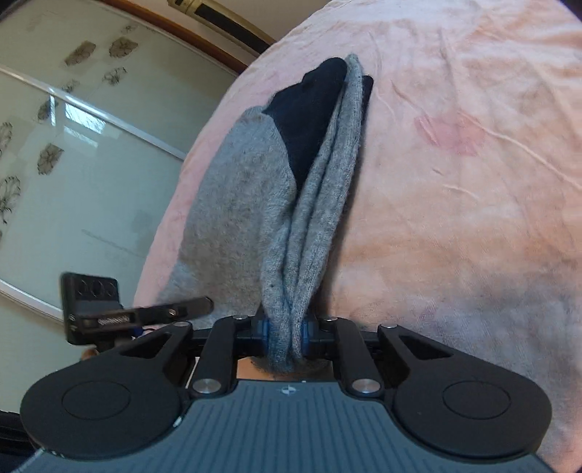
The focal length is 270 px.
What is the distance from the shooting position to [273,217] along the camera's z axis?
6.39 inches

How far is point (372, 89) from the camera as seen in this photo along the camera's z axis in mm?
189

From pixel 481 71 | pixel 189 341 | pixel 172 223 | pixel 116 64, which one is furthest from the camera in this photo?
pixel 116 64

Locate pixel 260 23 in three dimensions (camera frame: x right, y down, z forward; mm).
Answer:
(-127, -1082, 1013)

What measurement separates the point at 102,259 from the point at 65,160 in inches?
15.73

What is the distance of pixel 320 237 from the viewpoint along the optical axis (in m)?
0.14

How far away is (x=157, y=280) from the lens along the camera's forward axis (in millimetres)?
484

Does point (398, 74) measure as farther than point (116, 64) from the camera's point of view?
No

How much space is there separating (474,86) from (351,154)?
0.307 ft

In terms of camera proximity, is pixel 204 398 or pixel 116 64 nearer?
pixel 204 398

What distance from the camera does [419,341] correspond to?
74 millimetres

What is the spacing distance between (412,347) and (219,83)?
155.2 cm

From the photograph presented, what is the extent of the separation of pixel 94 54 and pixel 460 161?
1.48m

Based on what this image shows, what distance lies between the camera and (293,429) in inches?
1.72

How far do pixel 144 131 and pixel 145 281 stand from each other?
2.306 feet

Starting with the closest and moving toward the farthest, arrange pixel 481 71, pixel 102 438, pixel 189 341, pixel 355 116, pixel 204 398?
pixel 102 438
pixel 204 398
pixel 189 341
pixel 481 71
pixel 355 116

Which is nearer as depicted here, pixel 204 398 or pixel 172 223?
pixel 204 398

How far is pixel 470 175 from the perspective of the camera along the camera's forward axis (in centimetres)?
10.5

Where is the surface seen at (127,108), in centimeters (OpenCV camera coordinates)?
(-67.4, -56.8, 90.2)

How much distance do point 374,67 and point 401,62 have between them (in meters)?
0.03

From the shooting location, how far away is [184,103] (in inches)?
43.41

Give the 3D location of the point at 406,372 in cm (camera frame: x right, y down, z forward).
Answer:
(3.2, 3.5, 6.1)

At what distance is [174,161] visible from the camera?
99.7 cm
